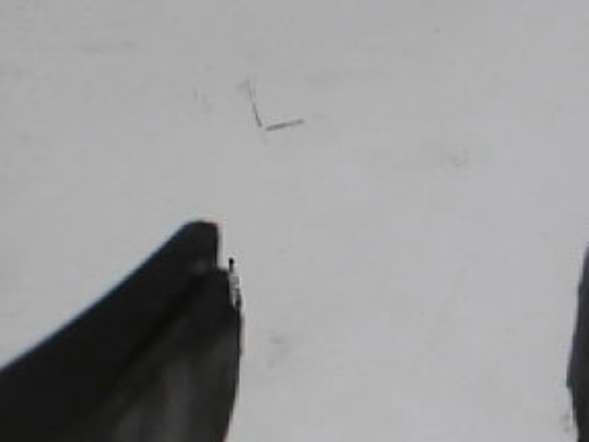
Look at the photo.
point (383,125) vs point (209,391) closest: point (209,391)
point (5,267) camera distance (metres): 0.43
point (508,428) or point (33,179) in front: point (508,428)
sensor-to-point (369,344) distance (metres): 0.40
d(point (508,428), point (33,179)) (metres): 0.22
